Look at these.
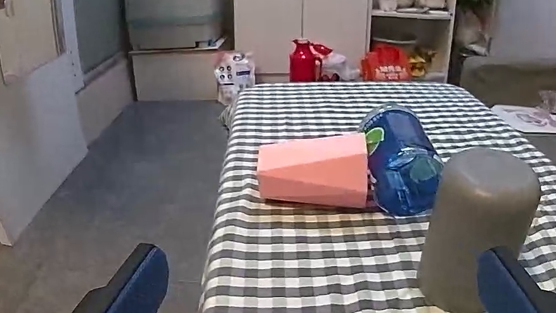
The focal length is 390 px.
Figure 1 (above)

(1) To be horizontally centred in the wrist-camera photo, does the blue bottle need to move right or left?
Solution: Left
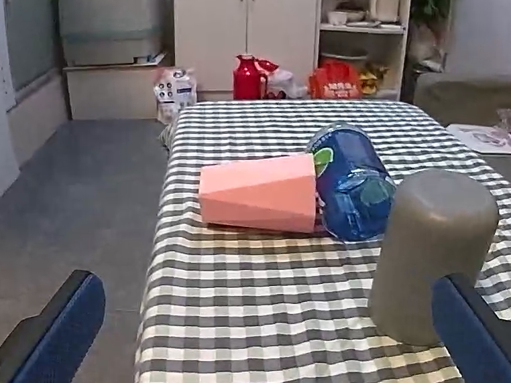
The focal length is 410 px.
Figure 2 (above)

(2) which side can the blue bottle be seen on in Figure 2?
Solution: Right
